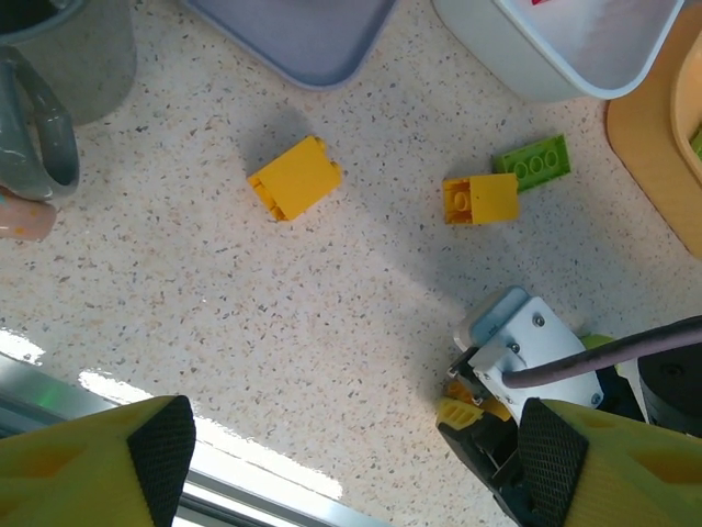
Estimate the camera's range to pixel (473, 385). Answer in centimeters.
Answer:
22.6 cm.
Can the camera see the flat green brick right now?
Answer:
yep
Please determine how far apart pixel (375, 350) and pixel (410, 348) are. Answer in centimeters.
Answer:
roughly 2.8 cm
Locate a loose yellow brick with one point. (Use absent if it's out of view.)
Answer:
(293, 177)
